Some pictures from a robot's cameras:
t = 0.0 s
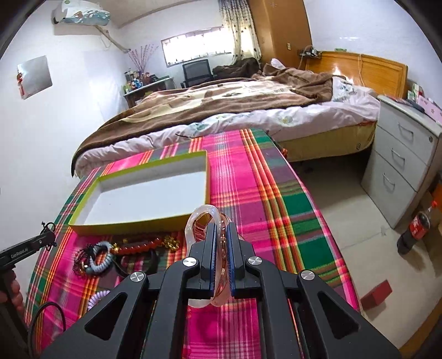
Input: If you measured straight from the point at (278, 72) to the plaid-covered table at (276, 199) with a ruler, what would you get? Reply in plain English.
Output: The plaid-covered table at (276, 199) lies at a distance from the point at (278, 72) of about 1865 mm.
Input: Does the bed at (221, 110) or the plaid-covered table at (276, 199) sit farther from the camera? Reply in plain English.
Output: Depth comparison of the bed at (221, 110) and the plaid-covered table at (276, 199): the farther is the bed.
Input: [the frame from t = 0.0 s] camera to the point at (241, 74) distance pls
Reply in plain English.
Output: The depth of the point at (241, 74) is 2020 mm.
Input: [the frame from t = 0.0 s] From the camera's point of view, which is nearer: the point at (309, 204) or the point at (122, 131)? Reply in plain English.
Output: Comparing the point at (309, 204) and the point at (122, 131), the smaller distance from the camera belongs to the point at (309, 204).
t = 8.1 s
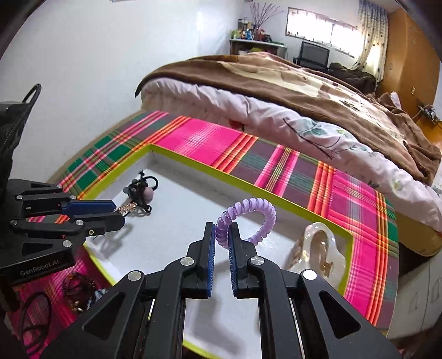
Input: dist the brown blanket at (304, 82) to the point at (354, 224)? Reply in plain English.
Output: From the brown blanket at (304, 82) to the point at (354, 224) it is 915 mm.
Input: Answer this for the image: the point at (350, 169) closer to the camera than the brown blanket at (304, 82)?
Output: yes
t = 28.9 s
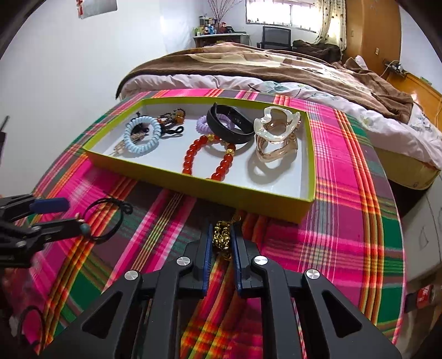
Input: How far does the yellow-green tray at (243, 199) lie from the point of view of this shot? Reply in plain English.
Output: The image puts the yellow-green tray at (243, 199) at a depth of 126 mm.
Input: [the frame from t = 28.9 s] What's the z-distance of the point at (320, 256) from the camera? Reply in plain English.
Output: Along the camera's viewing axis, the point at (320, 256) is 109 mm out.
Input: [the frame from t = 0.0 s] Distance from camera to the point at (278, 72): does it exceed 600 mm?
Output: yes
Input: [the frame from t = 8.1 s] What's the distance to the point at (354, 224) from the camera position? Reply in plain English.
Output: Along the camera's viewing axis, the point at (354, 224) is 172 mm out.
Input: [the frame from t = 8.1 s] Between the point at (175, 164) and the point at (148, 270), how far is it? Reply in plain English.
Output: The point at (175, 164) lies at a distance from the point at (148, 270) of about 132 mm.
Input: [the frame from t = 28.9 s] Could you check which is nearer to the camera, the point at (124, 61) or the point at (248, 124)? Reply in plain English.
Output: Comparing how far the point at (124, 61) and the point at (248, 124) are from the camera, the nearer is the point at (248, 124).
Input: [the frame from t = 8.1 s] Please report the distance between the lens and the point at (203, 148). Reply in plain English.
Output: Relative to the camera, the point at (203, 148) sits at a depth of 263 mm.
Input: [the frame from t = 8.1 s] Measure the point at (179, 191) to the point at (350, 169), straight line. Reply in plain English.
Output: The straight-line distance between the point at (179, 191) and the point at (350, 169) is 484 mm.
